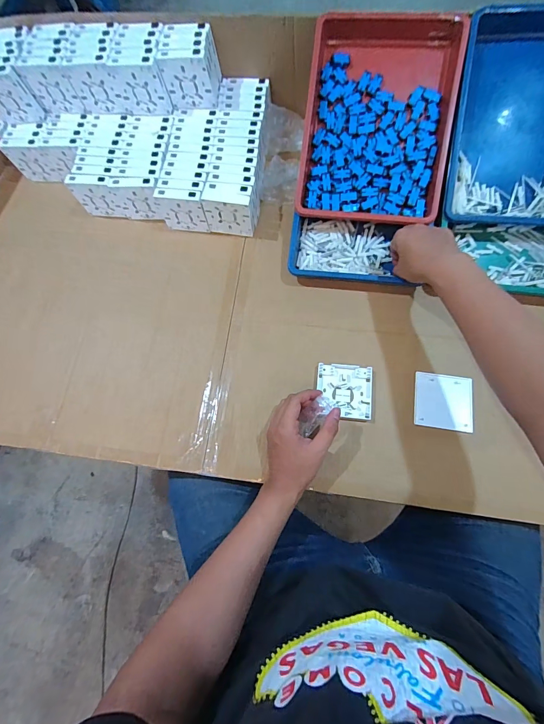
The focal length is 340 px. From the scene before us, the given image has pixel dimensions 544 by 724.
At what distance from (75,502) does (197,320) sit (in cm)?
100.4

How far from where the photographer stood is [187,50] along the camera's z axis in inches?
22.73

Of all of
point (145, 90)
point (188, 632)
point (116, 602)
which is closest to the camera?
point (188, 632)

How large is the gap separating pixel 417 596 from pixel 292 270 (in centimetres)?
48.7

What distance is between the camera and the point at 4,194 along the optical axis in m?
0.757

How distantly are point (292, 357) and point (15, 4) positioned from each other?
220.7 centimetres

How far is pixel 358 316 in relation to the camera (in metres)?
0.590

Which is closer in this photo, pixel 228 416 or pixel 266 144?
pixel 228 416

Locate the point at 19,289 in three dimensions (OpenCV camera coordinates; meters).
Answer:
(-0.492, -0.141, 0.656)

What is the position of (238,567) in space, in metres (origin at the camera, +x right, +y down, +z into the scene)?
(-0.039, 0.240, 0.393)

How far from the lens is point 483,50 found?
0.530 meters

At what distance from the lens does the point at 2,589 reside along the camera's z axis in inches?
45.28

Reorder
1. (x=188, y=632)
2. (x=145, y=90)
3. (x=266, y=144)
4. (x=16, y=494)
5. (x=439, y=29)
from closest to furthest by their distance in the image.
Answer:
(x=188, y=632) → (x=439, y=29) → (x=145, y=90) → (x=266, y=144) → (x=16, y=494)

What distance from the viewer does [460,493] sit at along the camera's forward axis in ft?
1.587

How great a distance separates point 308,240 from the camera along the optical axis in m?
0.617

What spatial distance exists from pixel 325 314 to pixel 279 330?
88mm

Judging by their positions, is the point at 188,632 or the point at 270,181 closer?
the point at 188,632

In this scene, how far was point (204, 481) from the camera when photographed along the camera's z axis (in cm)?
55.1

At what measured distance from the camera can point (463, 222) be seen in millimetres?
576

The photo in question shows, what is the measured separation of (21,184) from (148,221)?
0.330m

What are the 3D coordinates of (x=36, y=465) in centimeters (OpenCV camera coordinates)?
(-88.1, 38.7, 125.4)

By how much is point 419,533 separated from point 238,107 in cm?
81.0

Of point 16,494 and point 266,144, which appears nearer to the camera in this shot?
point 266,144
